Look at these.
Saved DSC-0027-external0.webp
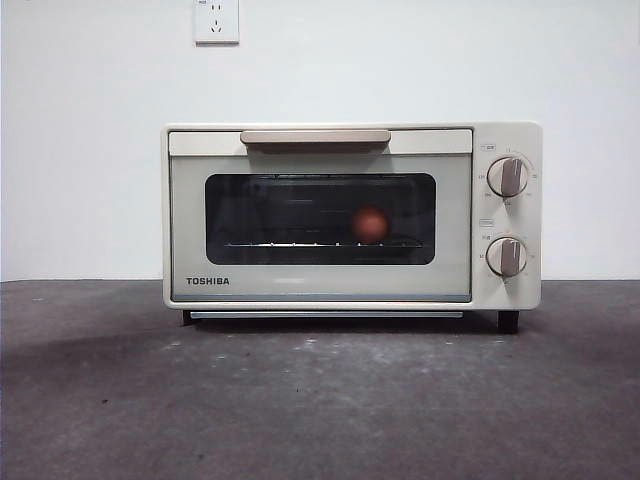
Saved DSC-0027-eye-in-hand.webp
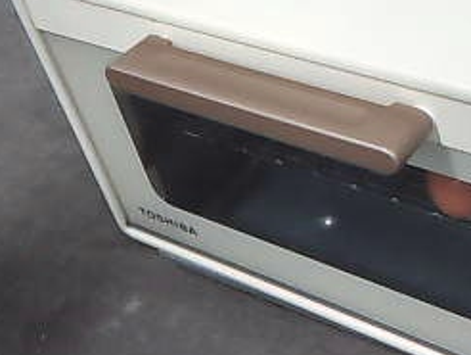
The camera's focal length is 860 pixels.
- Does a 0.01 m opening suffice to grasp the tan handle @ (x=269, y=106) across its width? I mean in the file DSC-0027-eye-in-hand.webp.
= no
